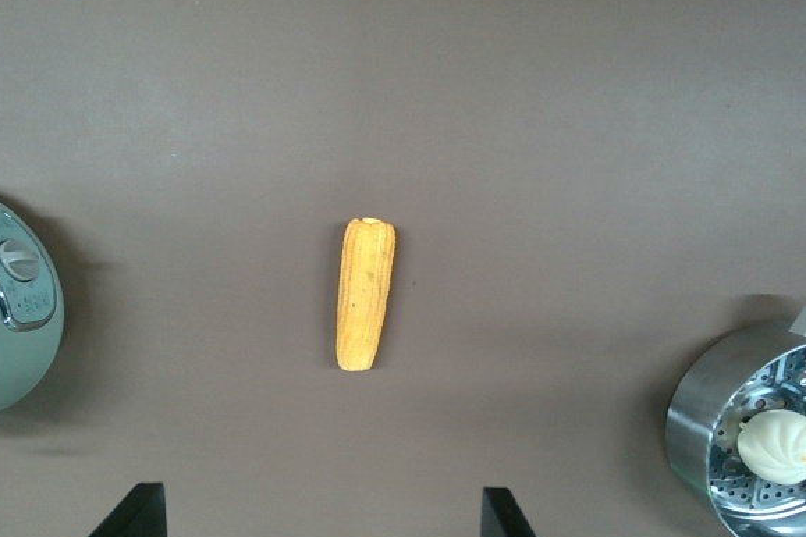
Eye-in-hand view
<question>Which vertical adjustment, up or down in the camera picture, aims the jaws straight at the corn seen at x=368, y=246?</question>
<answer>up</answer>
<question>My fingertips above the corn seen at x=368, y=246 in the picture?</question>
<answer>no</answer>
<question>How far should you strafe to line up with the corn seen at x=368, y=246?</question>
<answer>18mm to the right</answer>
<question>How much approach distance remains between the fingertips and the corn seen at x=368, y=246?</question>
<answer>368mm</answer>
